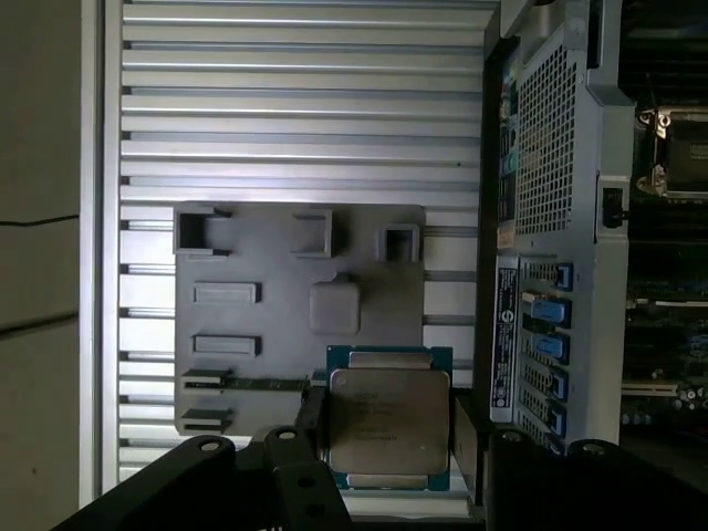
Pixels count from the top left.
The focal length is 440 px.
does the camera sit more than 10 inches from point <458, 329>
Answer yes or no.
Yes
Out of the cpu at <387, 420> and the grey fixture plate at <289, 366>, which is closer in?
cpu
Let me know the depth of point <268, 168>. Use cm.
38.6
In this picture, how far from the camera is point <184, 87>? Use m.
0.385
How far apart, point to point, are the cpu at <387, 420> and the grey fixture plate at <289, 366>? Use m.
0.243
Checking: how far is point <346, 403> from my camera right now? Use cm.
15.6
